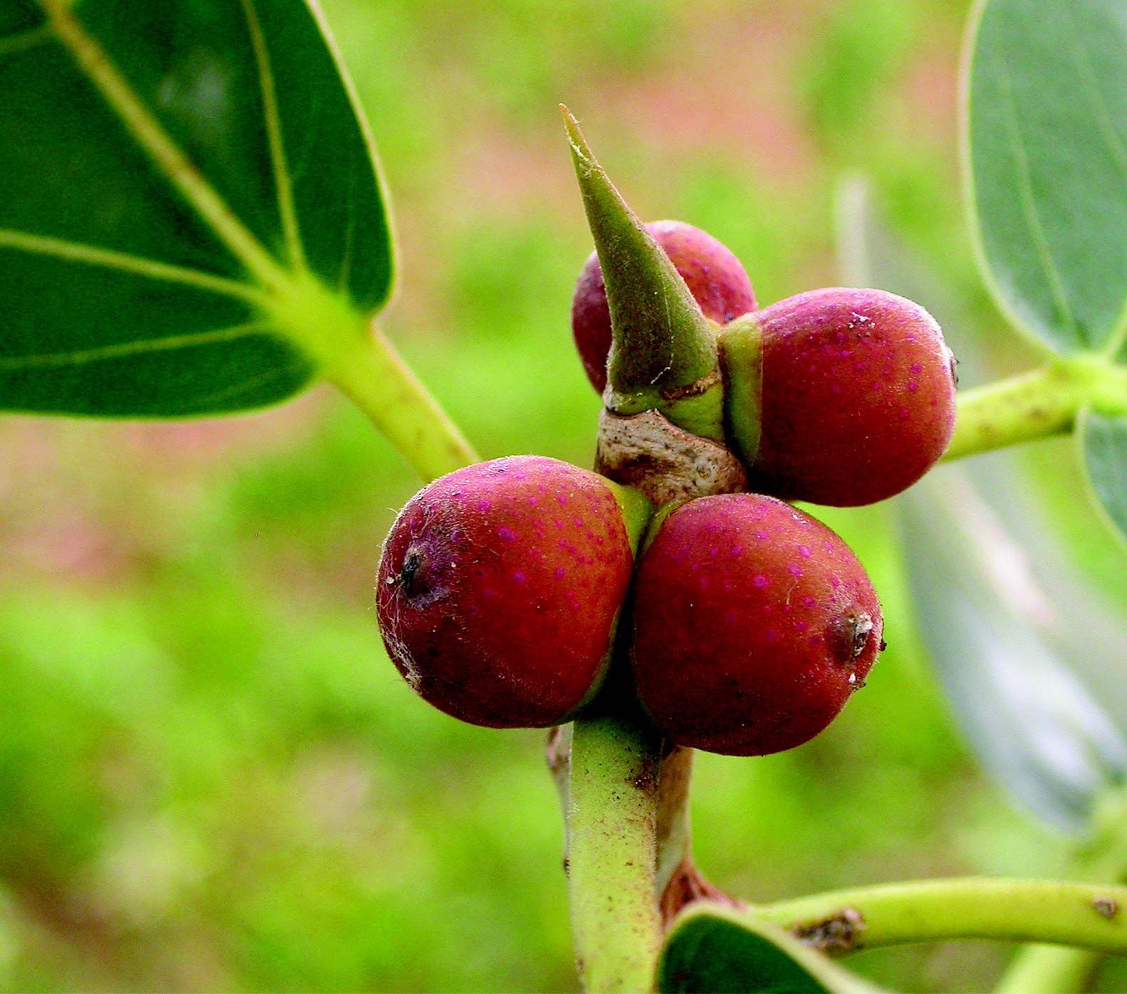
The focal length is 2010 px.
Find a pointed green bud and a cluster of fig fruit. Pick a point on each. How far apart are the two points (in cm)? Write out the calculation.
Pointed green bud: pixel (648, 312), depth: about 12.7 cm
Cluster of fig fruit: pixel (683, 564), depth: about 12.6 cm
Offset in the image plane: about 1.6 cm
Depth offset = 12.7 - 12.6 = 0.1 cm
Total distance = sqrt(offset in the image plane^2 + depth offset^2) = sqrt(1.6^2 + 0.1^2) = 1.6 cm
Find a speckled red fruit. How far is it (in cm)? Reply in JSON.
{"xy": [505, 589], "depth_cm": 12.3}
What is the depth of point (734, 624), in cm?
12.4
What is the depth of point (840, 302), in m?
0.134
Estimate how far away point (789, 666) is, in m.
0.124
